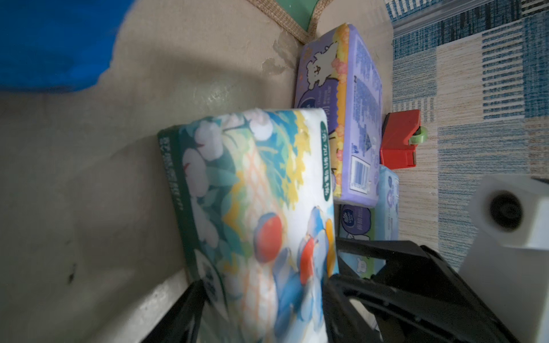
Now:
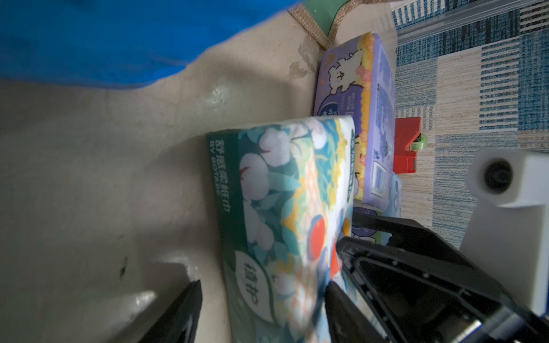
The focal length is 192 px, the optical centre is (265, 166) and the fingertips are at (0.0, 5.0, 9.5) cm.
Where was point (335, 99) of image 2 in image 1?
[313, 95]
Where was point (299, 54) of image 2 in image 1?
[274, 51]
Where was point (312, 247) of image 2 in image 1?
[263, 247]
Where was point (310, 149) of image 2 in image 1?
[250, 141]
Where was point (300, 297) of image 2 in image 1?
[249, 300]
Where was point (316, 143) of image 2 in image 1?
[257, 134]
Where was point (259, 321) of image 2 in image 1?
[222, 321]
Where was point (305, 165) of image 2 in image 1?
[243, 158]
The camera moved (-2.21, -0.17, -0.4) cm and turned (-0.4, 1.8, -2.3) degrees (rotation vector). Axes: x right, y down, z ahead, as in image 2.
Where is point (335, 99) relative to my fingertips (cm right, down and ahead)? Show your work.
Same point in image 1: (313, 95)
Lens distortion: small
Corrected for the turn = (313, 95) rotated by (0.4, -1.8, 2.3) degrees = (310, 96)
Disparity in x = 310 - 335 = -25 px
Pixels from centre = 310 - 265 = 45 px
Depth = (focal length * move right - pixels from centre * move ahead) / disparity = (192 * (-2.21) - 45 * (-0.4)) / (-25) = (-424.32 - (-18)) / (-25) = -406.32 / (-25) = 16.3 cm
Right of the camera ≈ 5.9 cm
Down from the camera ≈ -5.3 cm
From the fingertips = (right, down, depth) - fingertips = (5.9, -5.3, 16.3) - (0.0, 5.0, 9.5) = (5.9, -10.3, 6.8) cm
Between the fingers? no
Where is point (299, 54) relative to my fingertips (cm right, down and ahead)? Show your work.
Same point in image 1: (274, 51)
Lens distortion: small
Corrected for the turn = (274, 51) rotated by (0.4, -1.8, 2.3) degrees = (273, 50)
Disparity in x = 273 - 299 = -26 px
Pixels from centre = 273 - 265 = 8 px
Depth = (focal length * move right - pixels from centre * move ahead) / disparity = (192 * (-2.21) - 8 * (-0.4)) / (-26) = (-424.32 - (-3.2)) / (-26) = -421.12 / (-26) = 16.2 cm
Right of the camera ≈ 2.9 cm
Down from the camera ≈ -8.9 cm
From the fingertips = (right, down, depth) - fingertips = (2.9, -8.9, 16.2) - (0.0, 5.0, 9.5) = (2.9, -13.9, 6.7) cm
Between the fingers? no
